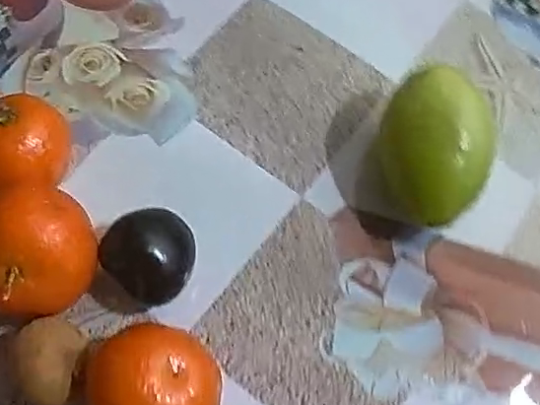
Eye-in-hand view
**Question:** On which side should I place a label so it sits over the dark plum, left or right?
Options: left | right
**Answer:** left

**Question:** A point one quarter of the way from the dark plum toward the small brown fruit at pixel (47, 359) lies on which side of the dark plum, left or right?
Options: right | left
**Answer:** left

**Question:** Reading the picture upward from its lower edge, which comes last, the dark plum or the small brown fruit at pixel (47, 359)?
Options: the dark plum | the small brown fruit
**Answer:** the dark plum

**Question:** If the items were numbered upward starting from the bottom of the picture, which of the dark plum or the small brown fruit at pixel (47, 359) gets the larger number?
Options: the small brown fruit | the dark plum
**Answer:** the dark plum

